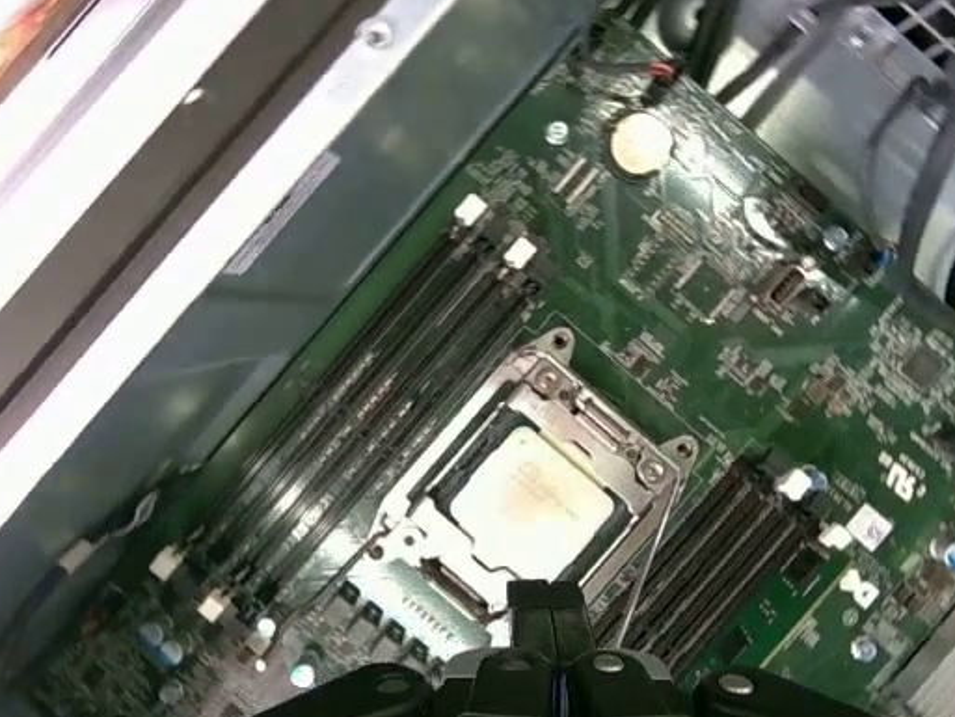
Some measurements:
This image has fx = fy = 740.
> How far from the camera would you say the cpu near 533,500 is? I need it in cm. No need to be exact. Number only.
24
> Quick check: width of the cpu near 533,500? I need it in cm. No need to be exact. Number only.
4
